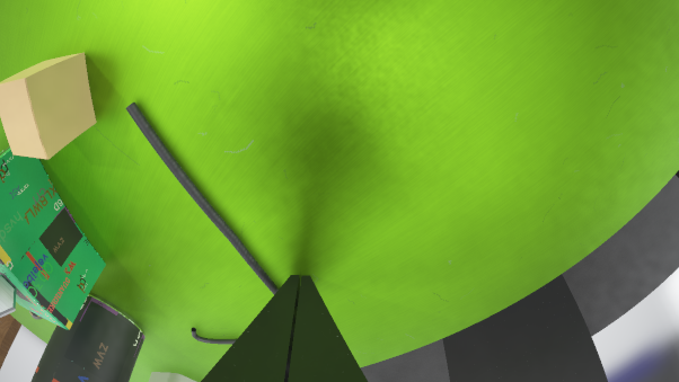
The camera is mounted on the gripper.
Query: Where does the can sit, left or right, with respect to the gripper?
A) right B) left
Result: B)
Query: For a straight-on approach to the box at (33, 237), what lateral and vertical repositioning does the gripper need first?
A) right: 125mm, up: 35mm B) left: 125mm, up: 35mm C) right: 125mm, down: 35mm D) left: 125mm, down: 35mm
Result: B)
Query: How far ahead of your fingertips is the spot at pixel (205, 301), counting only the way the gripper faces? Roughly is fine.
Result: 10mm.
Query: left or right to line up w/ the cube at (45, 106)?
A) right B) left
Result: B)
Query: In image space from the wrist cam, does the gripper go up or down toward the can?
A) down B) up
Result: A)
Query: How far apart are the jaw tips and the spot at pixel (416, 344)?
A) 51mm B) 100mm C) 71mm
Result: B)
